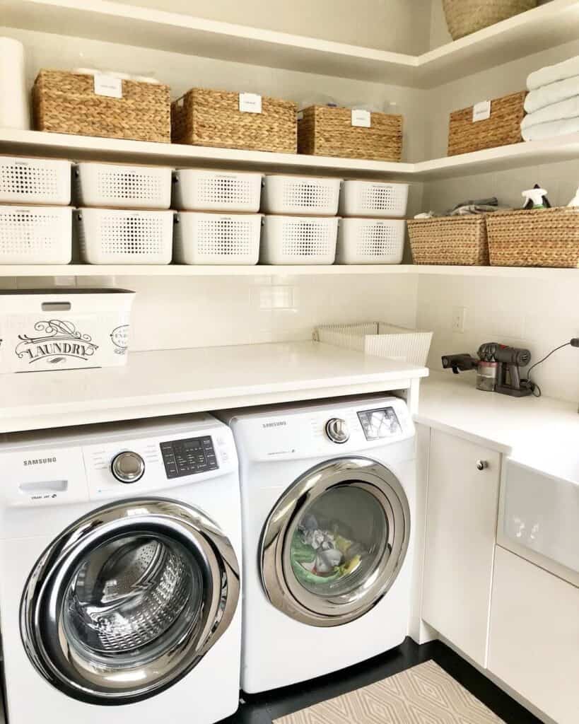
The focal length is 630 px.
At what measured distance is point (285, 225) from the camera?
2354mm

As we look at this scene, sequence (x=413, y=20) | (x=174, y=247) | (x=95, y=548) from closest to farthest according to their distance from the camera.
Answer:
(x=95, y=548), (x=174, y=247), (x=413, y=20)

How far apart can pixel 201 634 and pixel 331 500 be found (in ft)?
1.98

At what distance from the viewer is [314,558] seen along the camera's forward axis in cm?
216

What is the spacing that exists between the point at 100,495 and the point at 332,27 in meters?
2.16

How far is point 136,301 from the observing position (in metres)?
2.48

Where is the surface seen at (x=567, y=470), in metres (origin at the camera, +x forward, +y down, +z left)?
(1.73, 0.30, -0.76)

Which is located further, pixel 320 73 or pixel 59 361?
pixel 320 73

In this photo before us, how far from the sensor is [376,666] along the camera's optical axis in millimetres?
2232

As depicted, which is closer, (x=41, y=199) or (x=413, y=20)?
(x=41, y=199)

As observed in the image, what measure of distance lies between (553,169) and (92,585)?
7.03ft

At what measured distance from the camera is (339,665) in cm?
215

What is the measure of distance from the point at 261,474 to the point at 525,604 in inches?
33.8

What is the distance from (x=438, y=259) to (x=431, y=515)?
0.98m

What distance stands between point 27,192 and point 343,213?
119 cm

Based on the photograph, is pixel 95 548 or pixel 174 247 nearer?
pixel 95 548

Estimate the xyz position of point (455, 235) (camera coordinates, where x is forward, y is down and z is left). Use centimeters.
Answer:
(238, -48, -63)

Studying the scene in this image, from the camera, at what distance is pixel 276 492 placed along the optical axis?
1.93 metres

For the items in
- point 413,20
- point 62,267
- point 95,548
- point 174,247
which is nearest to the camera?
point 95,548

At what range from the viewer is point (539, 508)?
5.70 feet

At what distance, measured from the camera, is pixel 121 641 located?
1.83 meters

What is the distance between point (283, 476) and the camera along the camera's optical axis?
1935 millimetres

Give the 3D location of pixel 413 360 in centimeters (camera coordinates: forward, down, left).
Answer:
(267, 0, -52)
